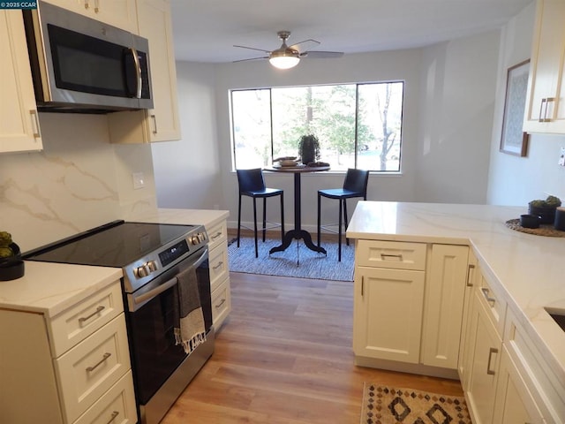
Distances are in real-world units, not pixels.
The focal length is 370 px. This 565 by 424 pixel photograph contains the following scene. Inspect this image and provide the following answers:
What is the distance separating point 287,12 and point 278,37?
763mm

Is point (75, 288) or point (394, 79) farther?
point (394, 79)

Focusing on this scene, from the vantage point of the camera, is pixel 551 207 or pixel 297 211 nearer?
pixel 551 207

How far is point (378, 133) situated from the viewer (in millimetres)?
4973

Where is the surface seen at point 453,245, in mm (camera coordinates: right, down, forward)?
(895, 174, 1922)

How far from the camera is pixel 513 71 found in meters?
3.16

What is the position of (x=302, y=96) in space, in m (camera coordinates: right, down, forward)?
(0.28, -1.61, 5.11)

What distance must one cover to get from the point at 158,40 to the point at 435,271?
6.95ft

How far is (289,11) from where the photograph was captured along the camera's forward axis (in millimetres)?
2877

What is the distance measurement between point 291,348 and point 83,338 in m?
1.46

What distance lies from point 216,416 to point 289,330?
92 cm

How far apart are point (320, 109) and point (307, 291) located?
276 centimetres

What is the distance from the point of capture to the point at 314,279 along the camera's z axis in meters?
3.67

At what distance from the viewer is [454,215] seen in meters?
2.35

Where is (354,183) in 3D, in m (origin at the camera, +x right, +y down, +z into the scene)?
(0.88, -0.35, 4.48)

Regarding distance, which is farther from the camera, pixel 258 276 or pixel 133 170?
pixel 258 276

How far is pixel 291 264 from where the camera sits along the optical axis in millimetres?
4082

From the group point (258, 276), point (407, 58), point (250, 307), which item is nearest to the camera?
point (250, 307)

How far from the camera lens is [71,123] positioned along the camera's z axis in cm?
204

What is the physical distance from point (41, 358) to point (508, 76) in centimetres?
393

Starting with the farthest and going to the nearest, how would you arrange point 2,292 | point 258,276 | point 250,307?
point 258,276 → point 250,307 → point 2,292

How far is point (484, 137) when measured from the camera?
3875 millimetres

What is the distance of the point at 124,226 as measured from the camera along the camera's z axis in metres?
2.29
